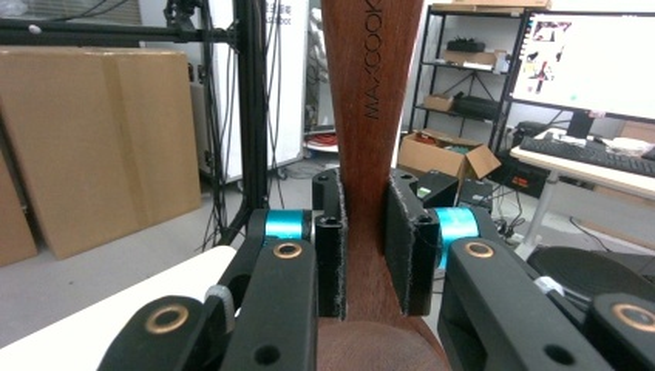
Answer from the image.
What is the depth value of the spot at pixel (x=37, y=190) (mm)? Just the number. 1351
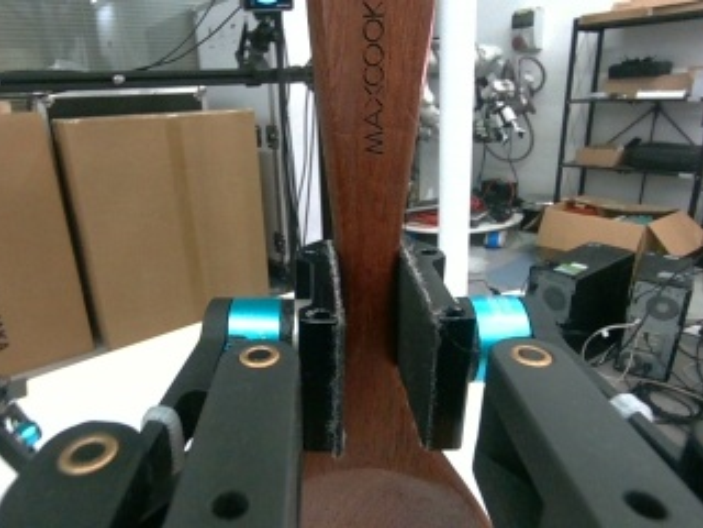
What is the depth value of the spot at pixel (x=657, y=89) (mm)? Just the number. 2415
